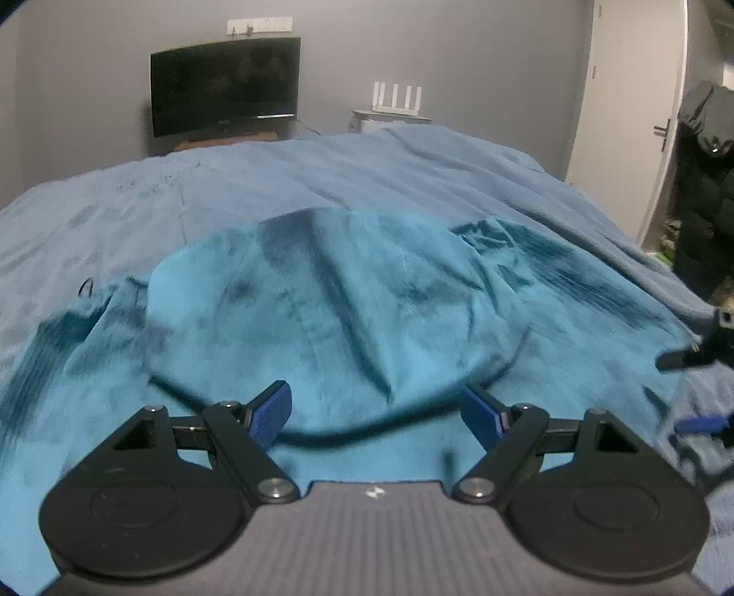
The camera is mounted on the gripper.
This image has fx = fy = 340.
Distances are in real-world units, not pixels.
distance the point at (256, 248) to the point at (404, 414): 19.7 centimeters
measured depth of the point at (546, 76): 180.4 centimeters
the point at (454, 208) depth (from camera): 54.2 centimeters
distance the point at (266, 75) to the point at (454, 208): 141.9 centimeters
